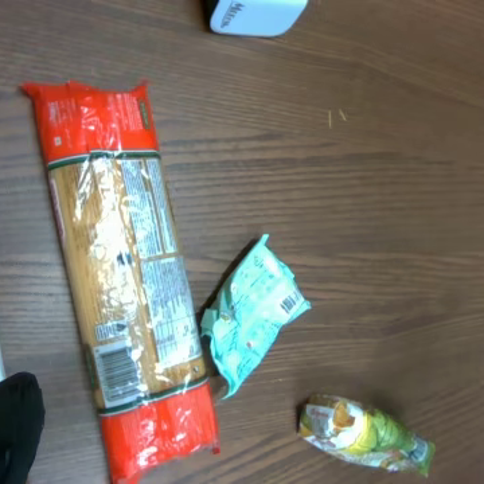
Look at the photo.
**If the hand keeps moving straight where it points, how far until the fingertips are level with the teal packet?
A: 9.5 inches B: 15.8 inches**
A

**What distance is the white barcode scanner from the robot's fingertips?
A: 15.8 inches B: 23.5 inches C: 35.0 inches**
A

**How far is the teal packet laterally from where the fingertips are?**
Left by 0.2 inches

